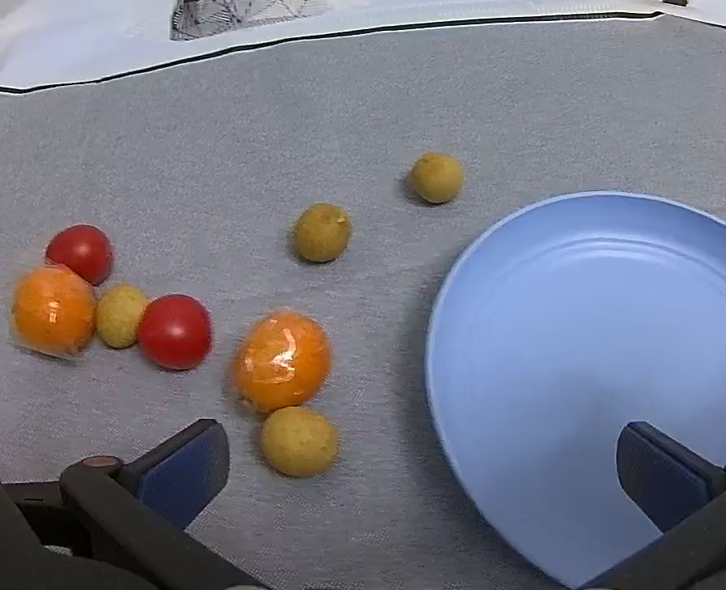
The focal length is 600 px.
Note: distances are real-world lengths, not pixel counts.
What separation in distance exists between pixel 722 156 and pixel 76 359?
0.390 meters

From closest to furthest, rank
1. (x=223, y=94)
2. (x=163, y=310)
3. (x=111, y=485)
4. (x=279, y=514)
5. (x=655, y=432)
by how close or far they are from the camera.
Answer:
(x=111, y=485) → (x=655, y=432) → (x=279, y=514) → (x=163, y=310) → (x=223, y=94)

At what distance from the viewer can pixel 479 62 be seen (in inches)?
15.11

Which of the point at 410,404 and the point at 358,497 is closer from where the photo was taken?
the point at 358,497

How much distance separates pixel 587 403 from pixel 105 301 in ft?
0.687

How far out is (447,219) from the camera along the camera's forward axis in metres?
0.304

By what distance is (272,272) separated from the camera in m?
0.286

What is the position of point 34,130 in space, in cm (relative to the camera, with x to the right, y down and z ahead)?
(-21.8, -10.5, 34.4)

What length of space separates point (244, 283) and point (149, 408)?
2.96 inches

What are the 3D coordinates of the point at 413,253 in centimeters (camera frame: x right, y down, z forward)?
(2.4, -2.0, 29.3)

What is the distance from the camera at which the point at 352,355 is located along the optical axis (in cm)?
25.8

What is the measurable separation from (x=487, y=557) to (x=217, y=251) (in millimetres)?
188

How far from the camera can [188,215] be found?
1.005ft

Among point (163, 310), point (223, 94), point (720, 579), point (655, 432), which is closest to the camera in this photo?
point (720, 579)

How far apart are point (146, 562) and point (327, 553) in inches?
5.83

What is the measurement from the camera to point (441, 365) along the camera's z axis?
0.229 meters

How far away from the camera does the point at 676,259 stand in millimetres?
272

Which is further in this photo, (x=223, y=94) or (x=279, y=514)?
(x=223, y=94)

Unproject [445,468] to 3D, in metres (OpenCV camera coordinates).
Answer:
(0.031, 0.067, 0.223)

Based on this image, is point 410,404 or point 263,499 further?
point 410,404

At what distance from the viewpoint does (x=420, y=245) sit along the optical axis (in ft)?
0.969

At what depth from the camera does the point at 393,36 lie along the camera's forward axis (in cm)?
40.2

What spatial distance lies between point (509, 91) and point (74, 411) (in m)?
0.311
